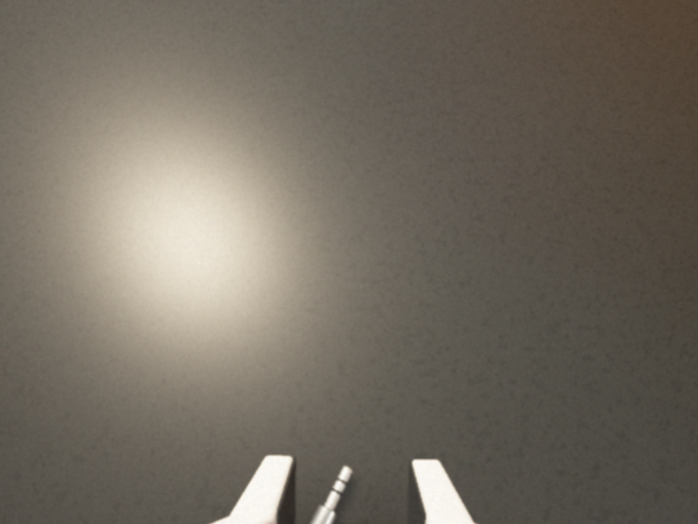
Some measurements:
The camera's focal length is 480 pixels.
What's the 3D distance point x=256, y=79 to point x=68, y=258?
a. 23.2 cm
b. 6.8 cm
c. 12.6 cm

c

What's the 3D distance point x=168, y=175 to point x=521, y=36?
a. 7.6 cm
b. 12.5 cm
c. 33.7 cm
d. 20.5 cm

d

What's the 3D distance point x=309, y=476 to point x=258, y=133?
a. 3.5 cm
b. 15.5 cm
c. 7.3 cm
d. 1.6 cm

b

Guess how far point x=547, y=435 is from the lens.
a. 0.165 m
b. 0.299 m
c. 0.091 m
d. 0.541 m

a

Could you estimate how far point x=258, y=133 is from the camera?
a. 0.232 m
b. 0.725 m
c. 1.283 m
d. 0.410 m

a

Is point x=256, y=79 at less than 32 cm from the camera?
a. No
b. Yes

b

